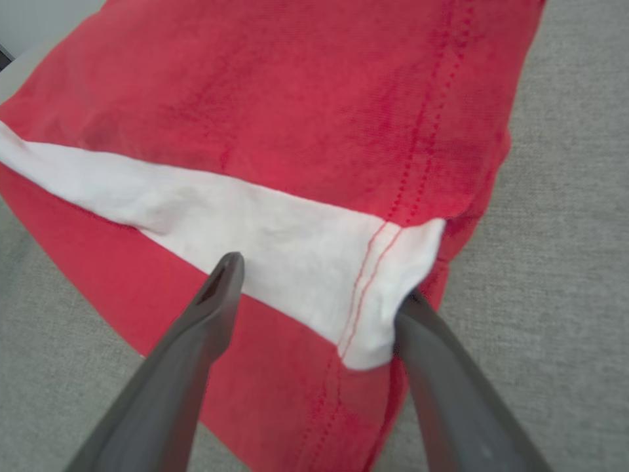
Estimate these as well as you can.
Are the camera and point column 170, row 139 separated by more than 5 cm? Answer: yes
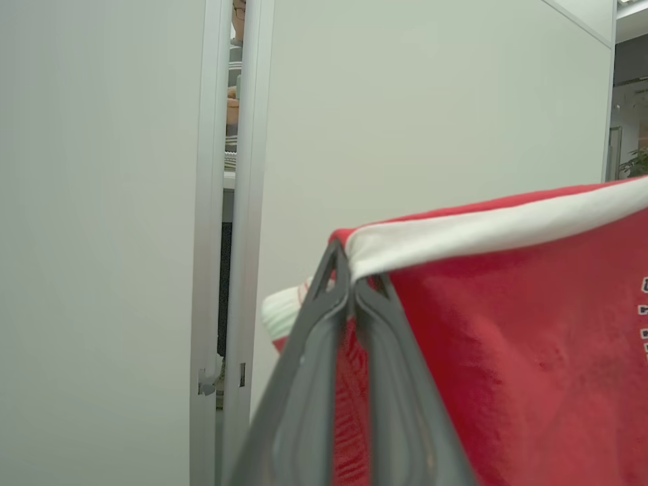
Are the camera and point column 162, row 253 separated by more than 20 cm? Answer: yes
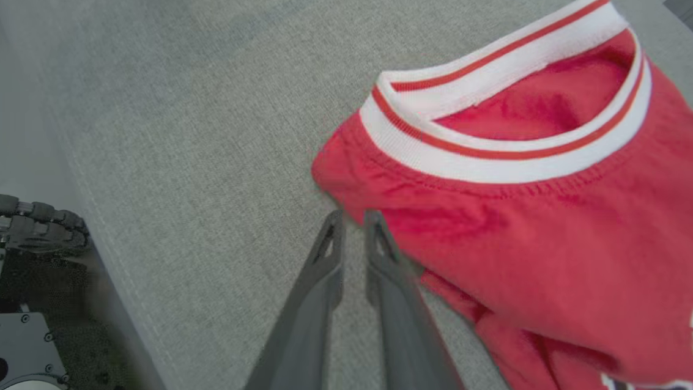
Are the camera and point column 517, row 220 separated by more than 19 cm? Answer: no
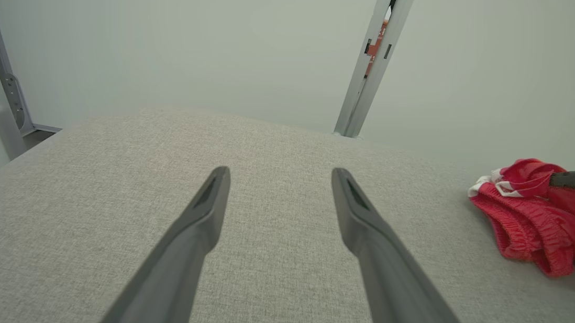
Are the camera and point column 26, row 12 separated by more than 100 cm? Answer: no
